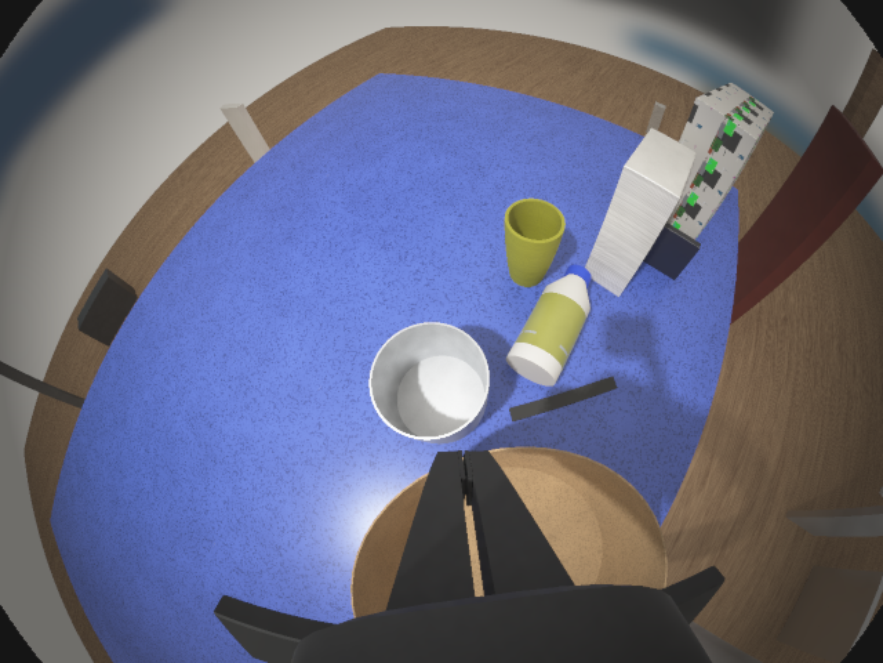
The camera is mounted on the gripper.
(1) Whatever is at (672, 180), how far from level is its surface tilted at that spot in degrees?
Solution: 0
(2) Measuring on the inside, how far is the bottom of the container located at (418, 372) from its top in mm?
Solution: 77
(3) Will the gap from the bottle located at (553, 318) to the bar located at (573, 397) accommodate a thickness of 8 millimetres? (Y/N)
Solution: Y
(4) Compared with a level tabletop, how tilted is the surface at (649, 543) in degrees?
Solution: 88
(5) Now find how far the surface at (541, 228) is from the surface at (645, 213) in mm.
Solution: 121
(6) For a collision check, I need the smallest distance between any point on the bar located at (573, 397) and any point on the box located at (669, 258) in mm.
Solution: 170
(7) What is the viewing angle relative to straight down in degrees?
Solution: 25
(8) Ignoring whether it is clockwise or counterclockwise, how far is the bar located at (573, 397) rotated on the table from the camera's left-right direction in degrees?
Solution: 12
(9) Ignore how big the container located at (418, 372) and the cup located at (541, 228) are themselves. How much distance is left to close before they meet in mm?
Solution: 104
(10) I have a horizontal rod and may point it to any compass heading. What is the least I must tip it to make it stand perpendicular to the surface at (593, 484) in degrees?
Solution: 8
